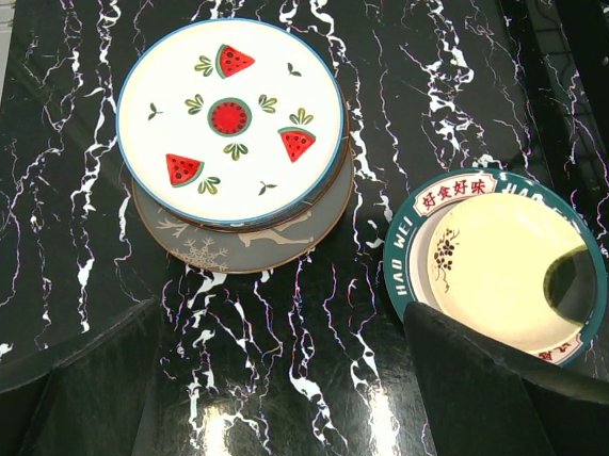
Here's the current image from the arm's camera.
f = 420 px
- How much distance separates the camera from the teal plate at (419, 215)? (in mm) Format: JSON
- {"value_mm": 399}
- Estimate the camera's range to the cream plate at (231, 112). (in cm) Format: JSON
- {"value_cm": 39.1}
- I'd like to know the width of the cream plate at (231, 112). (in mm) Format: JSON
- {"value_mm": 204}
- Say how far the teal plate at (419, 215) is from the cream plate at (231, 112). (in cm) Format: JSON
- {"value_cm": 20.4}
